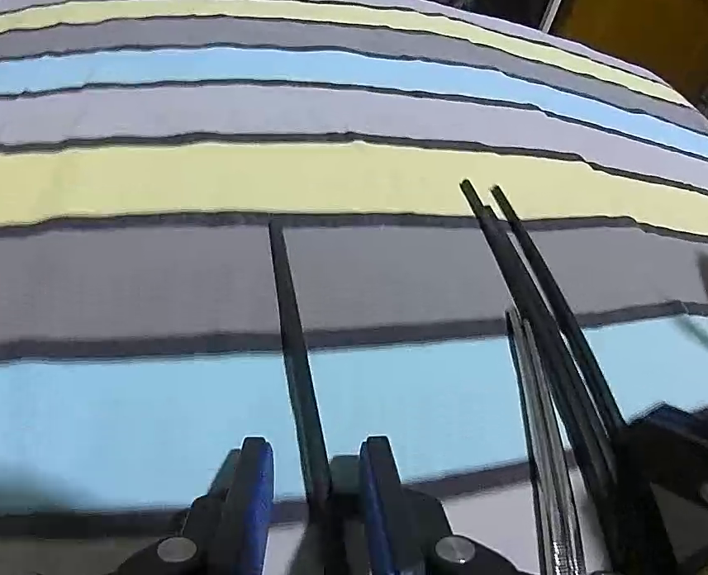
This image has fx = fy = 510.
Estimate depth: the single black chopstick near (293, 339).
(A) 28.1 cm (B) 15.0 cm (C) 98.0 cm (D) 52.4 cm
(B)

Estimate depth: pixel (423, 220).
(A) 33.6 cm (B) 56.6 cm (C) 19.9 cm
(C)

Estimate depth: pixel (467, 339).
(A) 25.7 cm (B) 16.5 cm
(B)

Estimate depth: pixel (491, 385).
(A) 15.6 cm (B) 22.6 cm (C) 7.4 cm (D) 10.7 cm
(A)

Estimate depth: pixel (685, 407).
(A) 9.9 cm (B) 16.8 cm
(B)

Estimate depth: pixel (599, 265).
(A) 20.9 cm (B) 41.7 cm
(A)

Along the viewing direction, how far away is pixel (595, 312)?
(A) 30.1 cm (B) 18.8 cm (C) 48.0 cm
(B)

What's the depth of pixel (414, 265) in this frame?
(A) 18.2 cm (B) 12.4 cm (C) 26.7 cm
(A)

